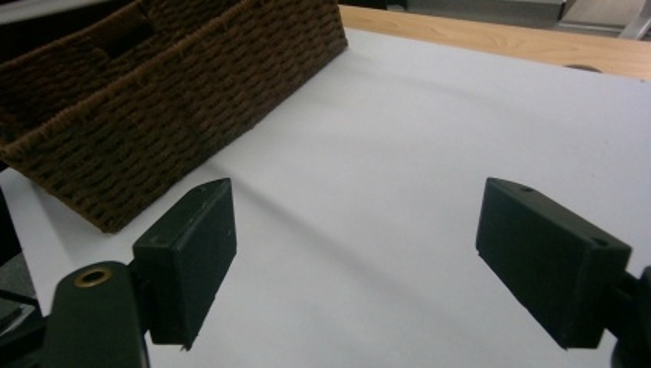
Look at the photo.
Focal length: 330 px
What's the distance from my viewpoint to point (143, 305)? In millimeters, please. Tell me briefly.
Point (143, 305) sits 67 millimeters from the camera.
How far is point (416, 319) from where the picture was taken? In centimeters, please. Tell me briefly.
From where the picture was taken, point (416, 319) is about 22 centimeters away.
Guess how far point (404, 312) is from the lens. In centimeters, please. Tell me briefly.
The distance from the camera to point (404, 312) is 23 centimeters.
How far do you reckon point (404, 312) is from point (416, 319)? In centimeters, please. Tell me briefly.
Point (404, 312) and point (416, 319) sit about 1 centimeter from each other.
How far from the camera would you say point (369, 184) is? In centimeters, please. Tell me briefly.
The z-distance from the camera to point (369, 184) is 30 centimeters.
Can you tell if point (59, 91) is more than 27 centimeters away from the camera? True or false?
True
